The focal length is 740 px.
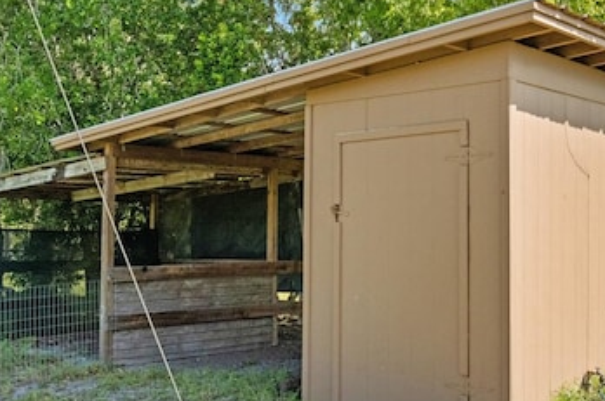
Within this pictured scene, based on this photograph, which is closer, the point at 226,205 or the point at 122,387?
the point at 122,387

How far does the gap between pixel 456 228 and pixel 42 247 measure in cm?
754

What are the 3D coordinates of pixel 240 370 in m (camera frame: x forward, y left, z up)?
(6.85, 0.58, -1.60)

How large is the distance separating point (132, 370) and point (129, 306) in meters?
0.81

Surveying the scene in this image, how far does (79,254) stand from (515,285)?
8.00 meters

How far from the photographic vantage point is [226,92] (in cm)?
566

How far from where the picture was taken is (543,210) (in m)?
4.61

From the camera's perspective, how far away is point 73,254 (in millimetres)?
10785

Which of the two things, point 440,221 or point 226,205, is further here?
point 226,205

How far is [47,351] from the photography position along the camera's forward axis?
8241mm

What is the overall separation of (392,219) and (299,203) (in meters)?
4.50

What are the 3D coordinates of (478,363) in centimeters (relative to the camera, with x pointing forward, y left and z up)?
(440, -107, -99)

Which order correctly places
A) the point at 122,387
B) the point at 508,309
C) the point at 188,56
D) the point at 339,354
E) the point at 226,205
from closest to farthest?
the point at 508,309 < the point at 339,354 < the point at 122,387 < the point at 226,205 < the point at 188,56

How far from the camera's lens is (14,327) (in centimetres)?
951

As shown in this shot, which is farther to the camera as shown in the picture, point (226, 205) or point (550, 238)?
point (226, 205)

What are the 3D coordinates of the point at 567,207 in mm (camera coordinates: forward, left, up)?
(4852, -1761, -48)

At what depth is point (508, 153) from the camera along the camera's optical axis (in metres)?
4.31

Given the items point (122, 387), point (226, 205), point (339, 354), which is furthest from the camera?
point (226, 205)

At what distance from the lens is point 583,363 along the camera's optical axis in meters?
4.96

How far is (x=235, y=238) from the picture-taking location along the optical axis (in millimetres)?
9792

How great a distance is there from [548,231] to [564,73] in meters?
1.07

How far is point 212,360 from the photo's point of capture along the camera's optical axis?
25.0 feet

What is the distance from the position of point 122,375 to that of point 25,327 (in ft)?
11.6
